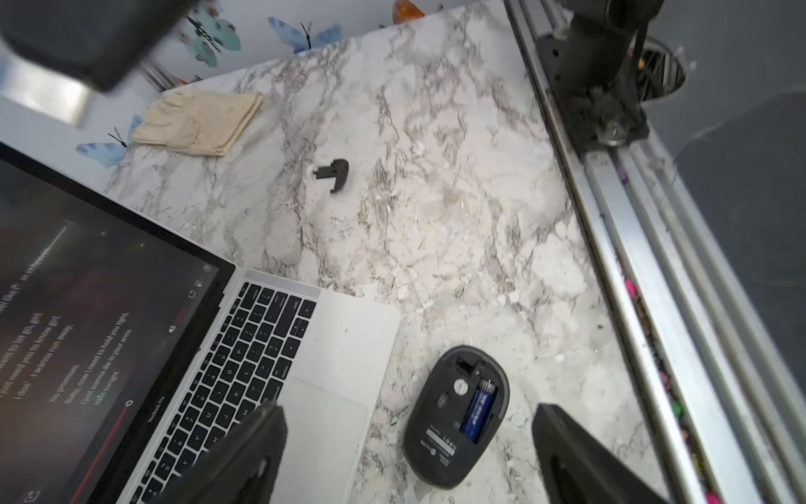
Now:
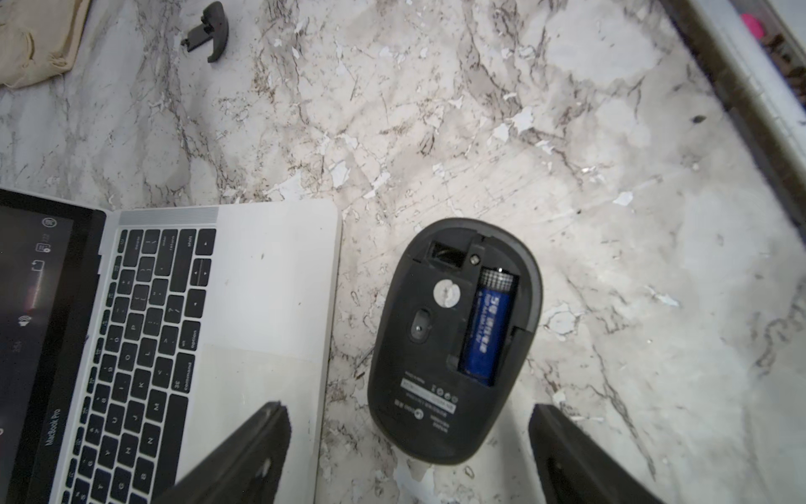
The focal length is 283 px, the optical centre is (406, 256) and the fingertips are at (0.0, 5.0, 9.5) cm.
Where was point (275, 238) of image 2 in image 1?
[356, 321]
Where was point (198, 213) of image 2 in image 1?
[305, 288]
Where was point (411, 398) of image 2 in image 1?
[430, 441]
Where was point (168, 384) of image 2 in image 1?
[258, 399]
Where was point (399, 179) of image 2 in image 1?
[439, 307]
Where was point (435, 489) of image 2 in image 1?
out of view
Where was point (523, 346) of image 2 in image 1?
[495, 426]
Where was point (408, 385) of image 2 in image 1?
[430, 433]
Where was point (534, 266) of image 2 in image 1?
[507, 383]
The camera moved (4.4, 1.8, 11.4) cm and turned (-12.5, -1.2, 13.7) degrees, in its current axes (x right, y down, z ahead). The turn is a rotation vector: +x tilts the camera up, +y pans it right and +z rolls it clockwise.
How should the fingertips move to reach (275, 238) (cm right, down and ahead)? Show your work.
In image 1: (356, 321)
Lens distortion: small
Without the rotation = (356, 321) rotated by (12.5, 1.2, -13.7) degrees = (372, 268)
Shift in x = 372 - 275 = 97 px
Pixels from centre = 372 - 406 = -34 px
Depth = (focal length * move right - pixels from centre * move ahead) / shift = (283 * 4.4 - (-34) * 11.4) / 97 = (1245.2 - (-387.6)) / 97 = 1632.8 / 97 = 16.8 cm
Right of the camera = (x - centre x) * depth / focal length = (275 - 406) * 16.8 / 283 = -7.8 cm
Down from the camera = (y - centre y) * depth / focal length = (238 - 256) * 16.8 / 283 = -1.1 cm
Offset = (right, down, depth) - fingertips = (-7.8, -1.1, 16.8) - (0.0, 5.0, 9.5) = (-7.8, -6.1, 7.3) cm
Between the fingers? no
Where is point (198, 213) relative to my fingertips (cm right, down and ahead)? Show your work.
In image 1: (305, 288)
Lens distortion: small
Without the rotation = (305, 288) rotated by (12.5, 1.2, -13.7) degrees = (315, 249)
Shift in x = 315 - 198 = 117 px
Pixels from centre = 315 - 406 = -91 px
Depth = (focal length * move right - pixels from centre * move ahead) / shift = (283 * 4.4 - (-91) * 11.4) / 117 = (1245.2 - (-1037.4)) / 117 = 2282.6 / 117 = 19.5 cm
Right of the camera ~ -14.3 cm
Down from the camera ~ -2.8 cm
Offset = (right, down, depth) - fingertips = (-14.3, -2.8, 19.5) - (0.0, 5.0, 9.5) = (-14.3, -7.8, 10.0) cm
Between the fingers? no
